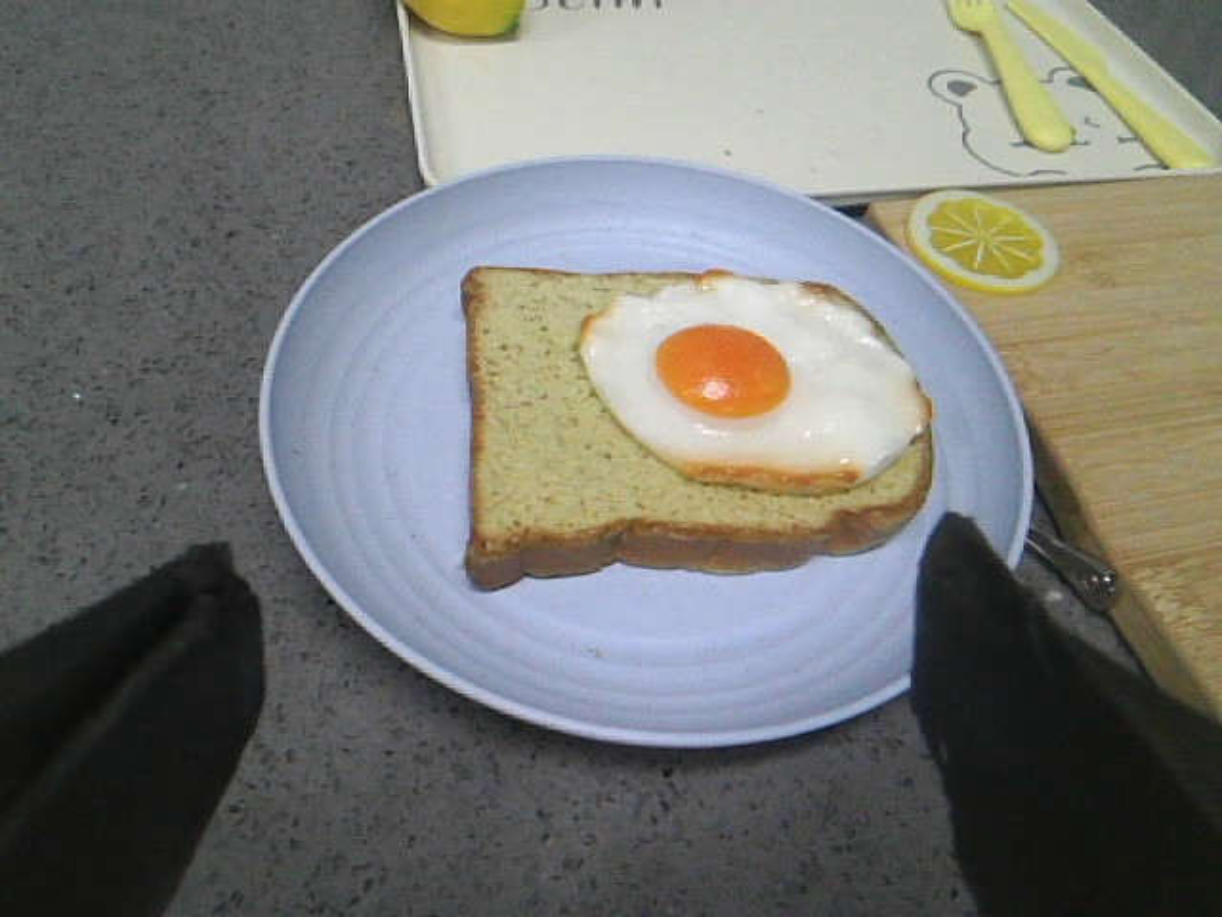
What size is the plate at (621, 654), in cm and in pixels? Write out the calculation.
Actual size: about 21.3 cm
Edges: (265, 367), (1022, 535)
Size in pixels = sqrt((1022 - 265)^2 + (535 - 367)^2) = 775 px
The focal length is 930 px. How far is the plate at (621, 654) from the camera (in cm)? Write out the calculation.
Depth = focal length * actual size / size in pixels = 930 * 21.3 / 775 = 25.6 cm
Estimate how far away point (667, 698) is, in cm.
23.7
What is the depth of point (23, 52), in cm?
42.0
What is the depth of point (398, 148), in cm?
39.8
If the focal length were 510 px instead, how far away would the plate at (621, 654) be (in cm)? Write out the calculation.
Depth = focal length * actual size / size in pixels = 510 * 21.3 / 775 = 14.0 cm
